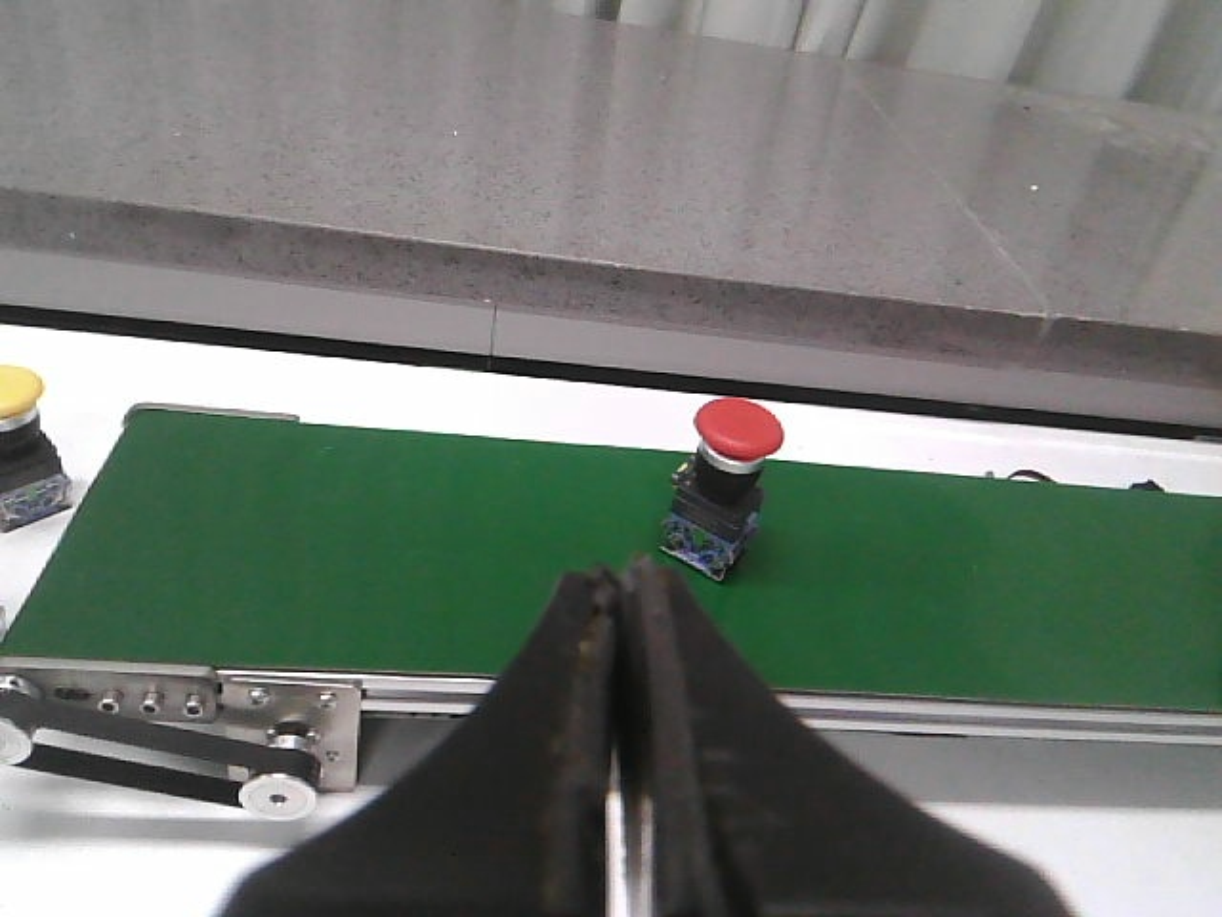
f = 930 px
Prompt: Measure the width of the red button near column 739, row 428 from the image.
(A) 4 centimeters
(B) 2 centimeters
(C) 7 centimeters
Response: (A)

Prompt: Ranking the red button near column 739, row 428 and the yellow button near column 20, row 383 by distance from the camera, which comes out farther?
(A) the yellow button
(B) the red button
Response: (A)

